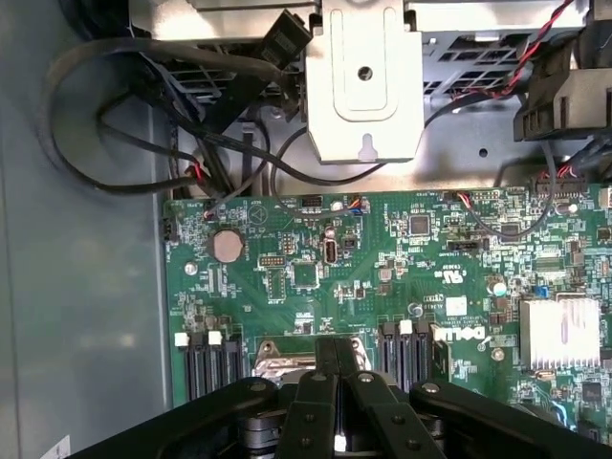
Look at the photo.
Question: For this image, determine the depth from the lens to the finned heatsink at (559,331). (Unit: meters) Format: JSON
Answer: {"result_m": 0.233}

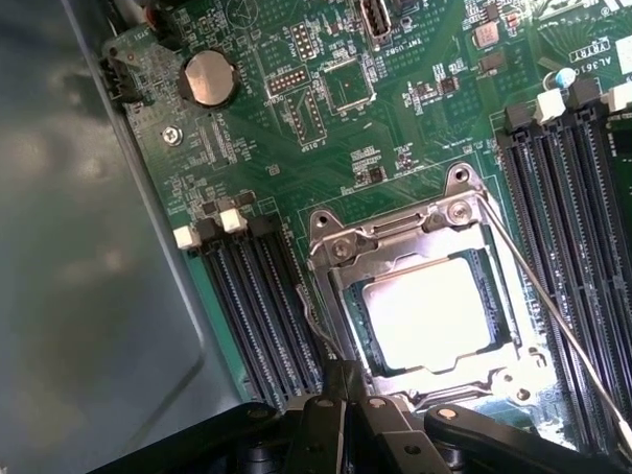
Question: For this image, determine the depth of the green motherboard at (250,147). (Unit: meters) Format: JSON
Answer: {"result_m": 0.167}

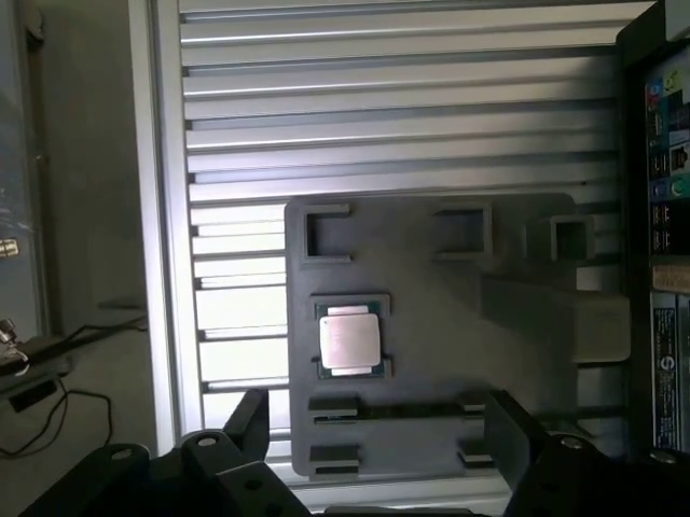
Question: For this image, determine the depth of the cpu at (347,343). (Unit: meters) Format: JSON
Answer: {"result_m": 0.291}

